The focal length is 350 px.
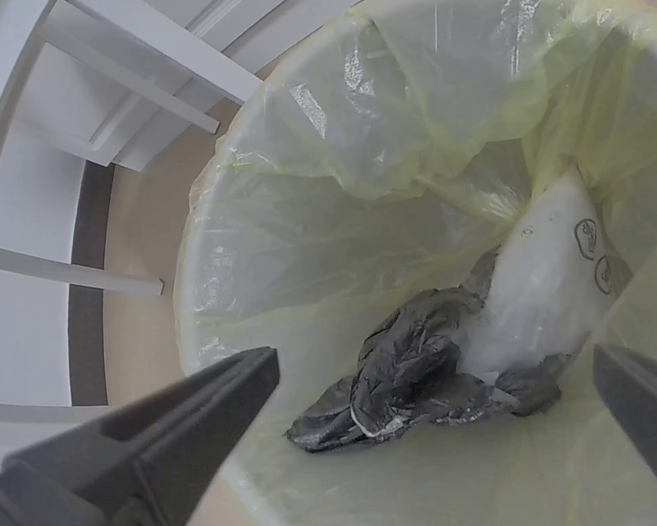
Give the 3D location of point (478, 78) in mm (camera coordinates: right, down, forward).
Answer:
(58, -73, 118)

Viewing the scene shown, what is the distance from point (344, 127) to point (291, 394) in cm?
13.3

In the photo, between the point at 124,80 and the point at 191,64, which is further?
the point at 124,80

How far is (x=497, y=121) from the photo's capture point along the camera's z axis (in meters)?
0.133

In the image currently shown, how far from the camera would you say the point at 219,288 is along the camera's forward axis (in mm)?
181

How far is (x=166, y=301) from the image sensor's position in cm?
69.1

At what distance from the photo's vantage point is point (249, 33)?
0.519 metres

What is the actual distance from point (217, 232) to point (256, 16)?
477mm

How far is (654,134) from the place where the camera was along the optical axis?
0.076 meters

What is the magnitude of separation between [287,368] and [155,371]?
2.054 feet

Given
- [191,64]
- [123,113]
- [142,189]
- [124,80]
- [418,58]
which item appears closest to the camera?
[418,58]

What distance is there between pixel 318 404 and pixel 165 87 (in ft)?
2.125

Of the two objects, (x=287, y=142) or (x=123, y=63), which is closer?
(x=287, y=142)

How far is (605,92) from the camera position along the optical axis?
0.280ft

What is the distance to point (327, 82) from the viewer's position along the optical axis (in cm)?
14.6

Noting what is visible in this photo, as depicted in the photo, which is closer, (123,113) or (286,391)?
(286,391)

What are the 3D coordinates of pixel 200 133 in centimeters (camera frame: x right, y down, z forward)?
(-27.4, -25.2, 70.5)

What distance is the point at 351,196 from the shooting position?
7.84 inches

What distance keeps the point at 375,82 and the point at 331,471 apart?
172 millimetres

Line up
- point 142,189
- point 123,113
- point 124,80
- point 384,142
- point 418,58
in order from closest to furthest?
point 418,58 → point 384,142 → point 124,80 → point 123,113 → point 142,189

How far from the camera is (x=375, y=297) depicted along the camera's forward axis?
0.238 m

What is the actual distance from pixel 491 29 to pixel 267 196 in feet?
0.434

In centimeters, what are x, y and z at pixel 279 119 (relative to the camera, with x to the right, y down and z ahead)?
(-2.5, -6.6, 16.0)
